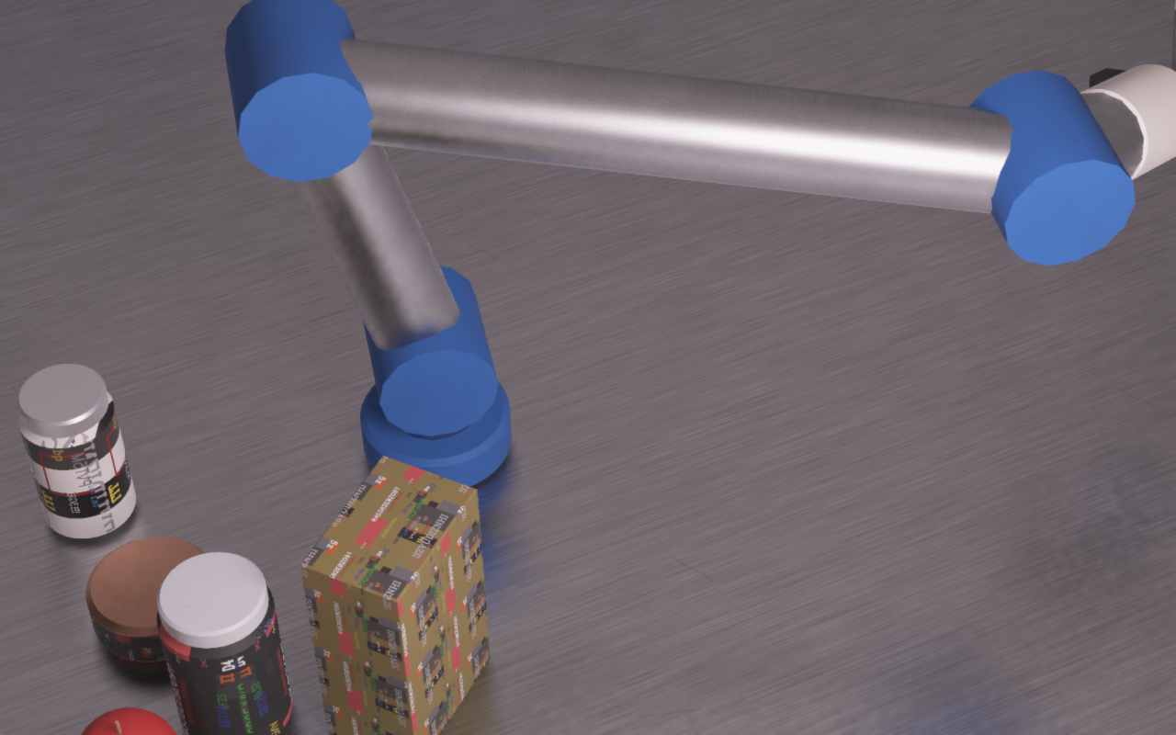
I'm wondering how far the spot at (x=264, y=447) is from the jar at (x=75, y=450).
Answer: About 0.16 m apart.
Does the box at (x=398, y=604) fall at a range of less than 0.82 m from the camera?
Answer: No.
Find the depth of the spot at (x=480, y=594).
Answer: It's 1.40 m away.
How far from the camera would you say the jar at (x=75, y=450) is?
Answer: Approximately 1.47 m.
